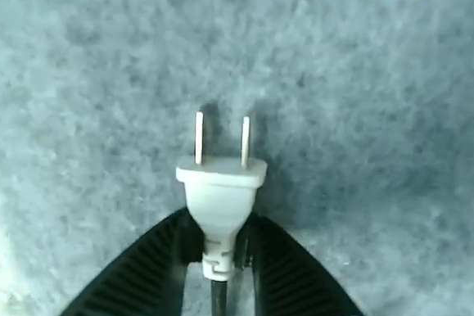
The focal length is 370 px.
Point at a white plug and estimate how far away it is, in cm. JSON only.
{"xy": [221, 191], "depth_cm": 10.6}
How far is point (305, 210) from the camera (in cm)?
11.8
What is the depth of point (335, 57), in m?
0.098
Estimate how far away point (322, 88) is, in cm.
10.2
